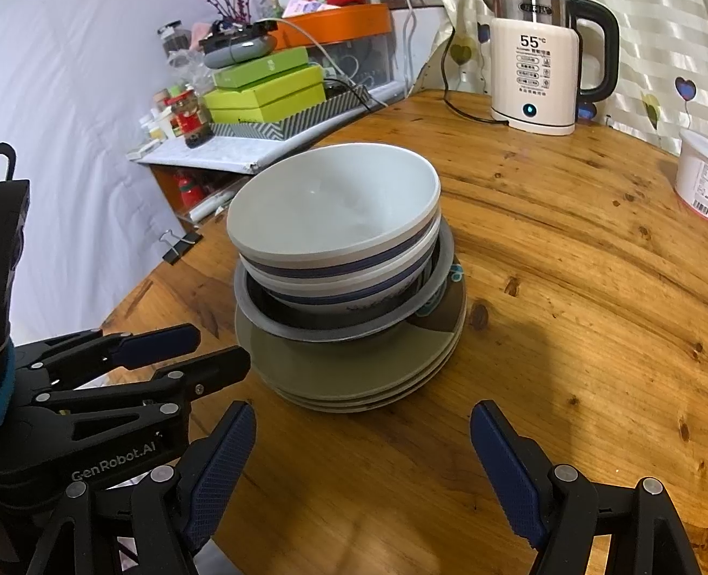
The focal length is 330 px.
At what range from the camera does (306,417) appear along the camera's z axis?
188 mm

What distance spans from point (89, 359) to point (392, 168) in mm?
203

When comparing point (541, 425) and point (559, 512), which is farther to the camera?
point (541, 425)

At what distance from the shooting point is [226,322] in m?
0.255

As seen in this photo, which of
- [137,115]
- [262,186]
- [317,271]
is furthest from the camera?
[137,115]

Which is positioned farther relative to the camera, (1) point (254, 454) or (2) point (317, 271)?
(1) point (254, 454)

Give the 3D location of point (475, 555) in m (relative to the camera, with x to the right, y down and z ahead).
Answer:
(0.060, 0.130, 0.115)

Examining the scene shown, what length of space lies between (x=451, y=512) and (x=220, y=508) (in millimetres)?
119

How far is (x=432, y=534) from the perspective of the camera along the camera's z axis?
128mm

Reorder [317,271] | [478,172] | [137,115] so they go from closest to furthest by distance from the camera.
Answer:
1. [317,271]
2. [478,172]
3. [137,115]

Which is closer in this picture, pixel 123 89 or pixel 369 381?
pixel 369 381

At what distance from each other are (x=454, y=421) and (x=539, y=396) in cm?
5.4

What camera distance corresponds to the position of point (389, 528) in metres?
0.135

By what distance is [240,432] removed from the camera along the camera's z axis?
0.092 metres

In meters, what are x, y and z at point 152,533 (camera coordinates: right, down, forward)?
(-0.043, 0.050, 0.045)

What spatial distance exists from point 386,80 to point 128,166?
83.1 cm

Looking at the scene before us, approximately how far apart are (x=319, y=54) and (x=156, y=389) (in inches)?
27.23

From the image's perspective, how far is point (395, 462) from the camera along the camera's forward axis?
0.159 metres

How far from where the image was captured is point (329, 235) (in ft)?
0.605

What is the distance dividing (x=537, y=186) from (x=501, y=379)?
0.234 meters

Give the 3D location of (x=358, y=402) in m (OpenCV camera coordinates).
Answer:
(0.002, 0.059, 0.164)

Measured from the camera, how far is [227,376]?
0.149 m

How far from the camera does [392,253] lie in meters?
0.135
